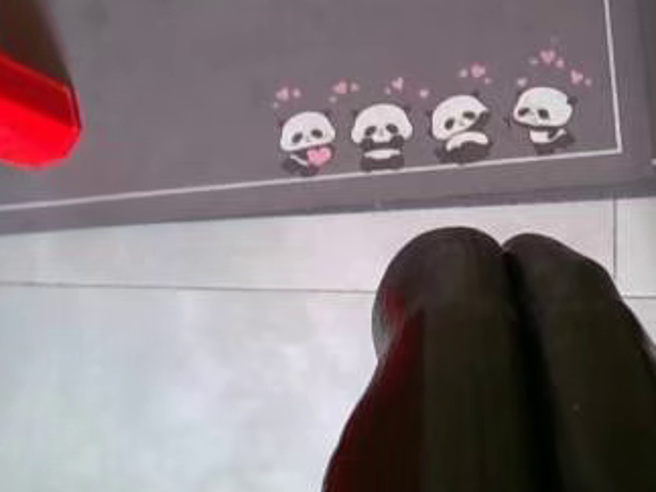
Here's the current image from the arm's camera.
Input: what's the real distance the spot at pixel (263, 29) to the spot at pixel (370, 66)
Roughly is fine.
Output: 10 centimeters.
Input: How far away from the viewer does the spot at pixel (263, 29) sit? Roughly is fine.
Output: 71 centimeters.
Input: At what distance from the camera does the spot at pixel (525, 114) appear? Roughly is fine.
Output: 63 centimeters.
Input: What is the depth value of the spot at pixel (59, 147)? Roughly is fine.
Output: 75 centimeters.
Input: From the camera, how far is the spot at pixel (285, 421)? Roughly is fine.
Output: 68 centimeters.
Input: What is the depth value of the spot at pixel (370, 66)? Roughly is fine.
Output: 67 centimeters.
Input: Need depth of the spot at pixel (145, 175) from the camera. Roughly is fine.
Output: 74 centimeters.
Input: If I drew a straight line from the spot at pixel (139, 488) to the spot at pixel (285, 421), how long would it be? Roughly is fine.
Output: 14 centimeters.
